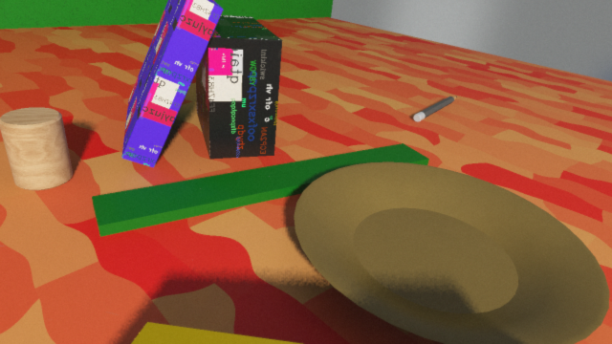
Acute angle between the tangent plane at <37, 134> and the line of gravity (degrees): 0
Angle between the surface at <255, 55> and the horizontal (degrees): 90
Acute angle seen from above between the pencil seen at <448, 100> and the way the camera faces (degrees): 35
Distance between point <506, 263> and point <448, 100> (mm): 317
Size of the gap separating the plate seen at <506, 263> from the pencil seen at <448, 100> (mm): 156
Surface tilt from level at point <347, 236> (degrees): 25
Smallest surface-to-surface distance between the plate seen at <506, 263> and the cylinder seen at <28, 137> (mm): 158
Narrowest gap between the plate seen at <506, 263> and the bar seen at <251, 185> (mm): 16
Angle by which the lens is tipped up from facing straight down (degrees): 62
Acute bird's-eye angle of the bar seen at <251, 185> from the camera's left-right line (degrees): 30
